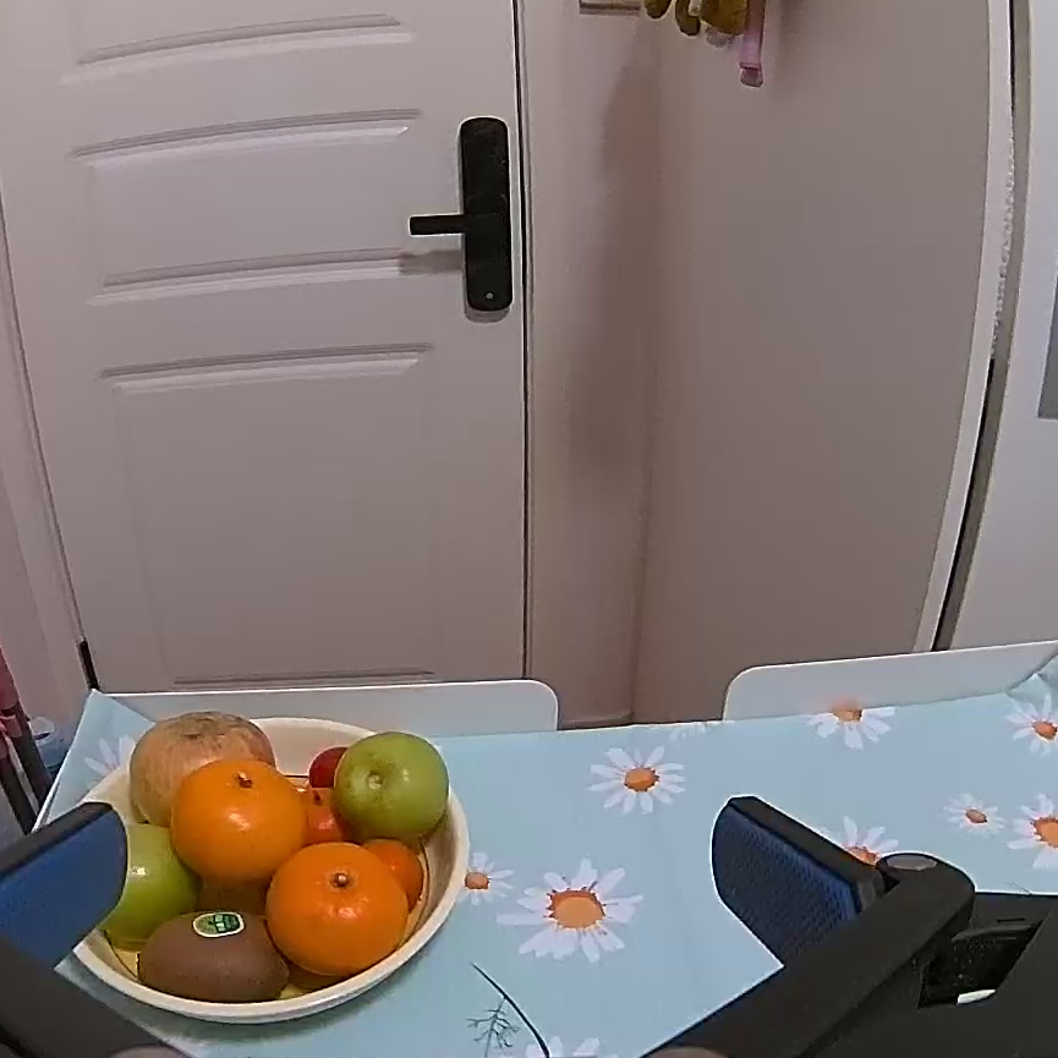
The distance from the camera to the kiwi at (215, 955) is 34.9 centimeters.
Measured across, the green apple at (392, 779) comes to 5.3 centimeters.
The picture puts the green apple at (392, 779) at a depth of 41.5 centimeters.
